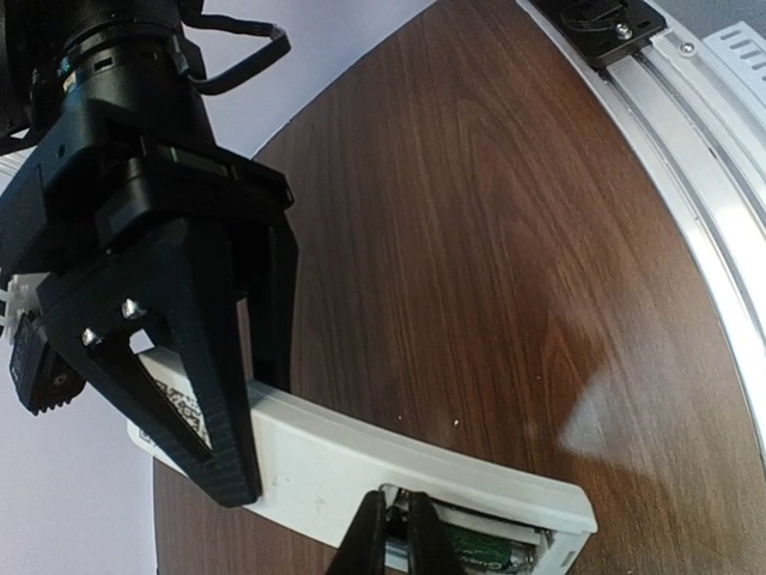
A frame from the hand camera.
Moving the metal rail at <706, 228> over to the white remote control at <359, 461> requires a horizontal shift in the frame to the left.
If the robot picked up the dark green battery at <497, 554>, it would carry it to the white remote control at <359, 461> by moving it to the left in the frame.
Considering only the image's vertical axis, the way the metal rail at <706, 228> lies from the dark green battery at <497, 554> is up.
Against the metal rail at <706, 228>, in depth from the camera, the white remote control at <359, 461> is closer.
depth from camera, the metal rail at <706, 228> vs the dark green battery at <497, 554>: farther
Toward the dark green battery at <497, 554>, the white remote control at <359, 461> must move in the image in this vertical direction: down.
